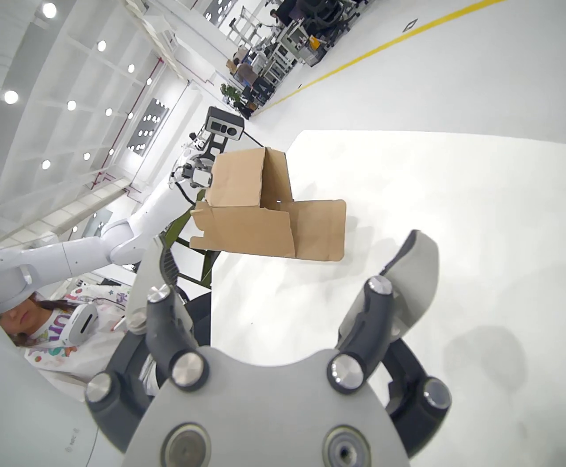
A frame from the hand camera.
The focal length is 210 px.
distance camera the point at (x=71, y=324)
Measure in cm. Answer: 69.9 cm.
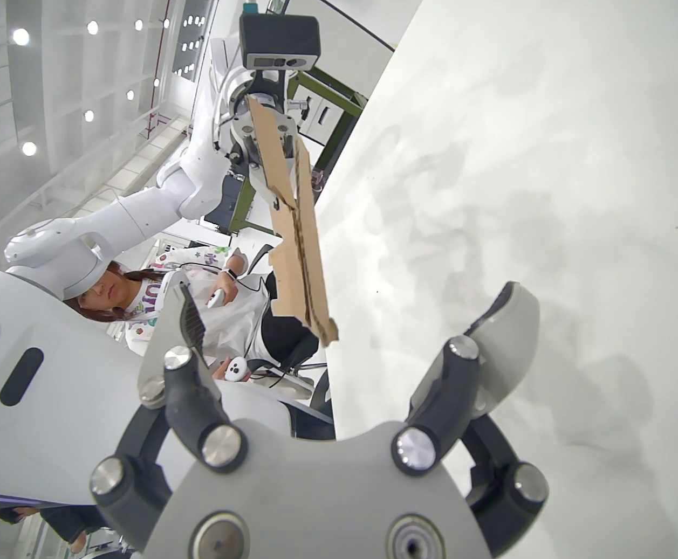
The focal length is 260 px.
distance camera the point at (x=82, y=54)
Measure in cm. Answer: 334.6 cm.
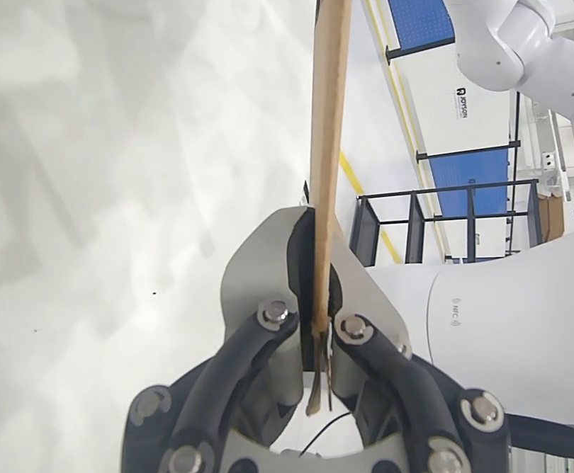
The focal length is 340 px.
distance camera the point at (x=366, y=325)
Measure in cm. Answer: 8.8 cm.
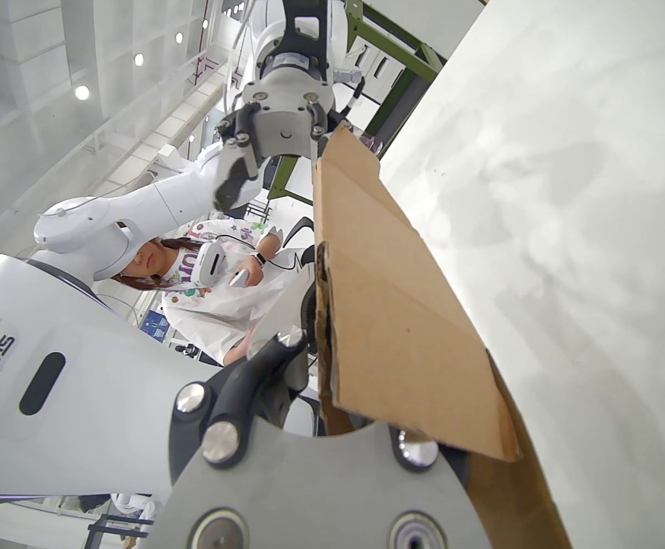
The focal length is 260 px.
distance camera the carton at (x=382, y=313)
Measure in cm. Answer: 7.8 cm.
